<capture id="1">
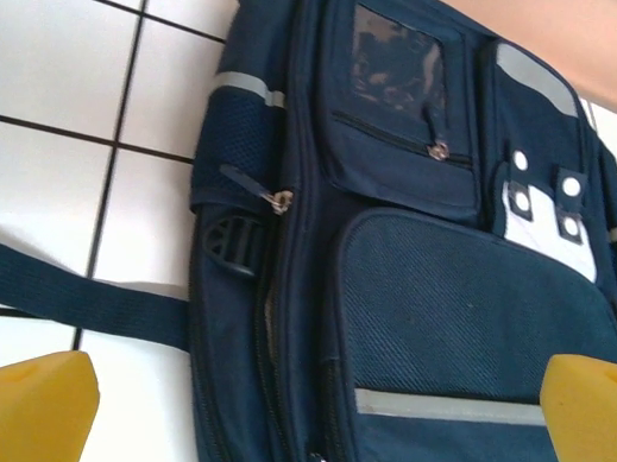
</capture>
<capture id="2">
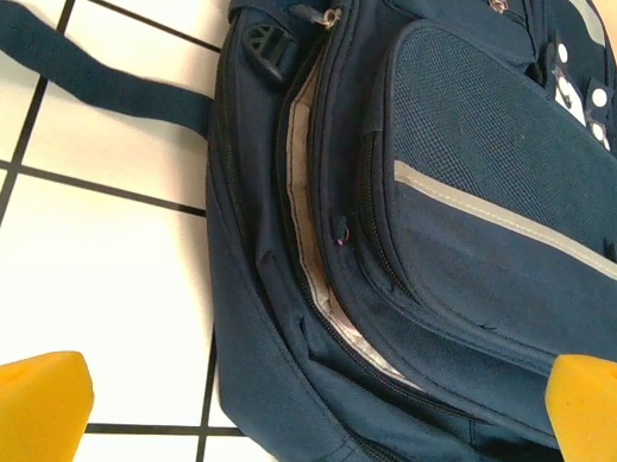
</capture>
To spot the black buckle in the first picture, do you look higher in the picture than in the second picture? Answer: No.
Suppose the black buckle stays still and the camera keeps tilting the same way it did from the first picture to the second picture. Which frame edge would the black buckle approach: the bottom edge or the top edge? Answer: The top edge.
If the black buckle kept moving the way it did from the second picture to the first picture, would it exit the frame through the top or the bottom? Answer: The bottom.
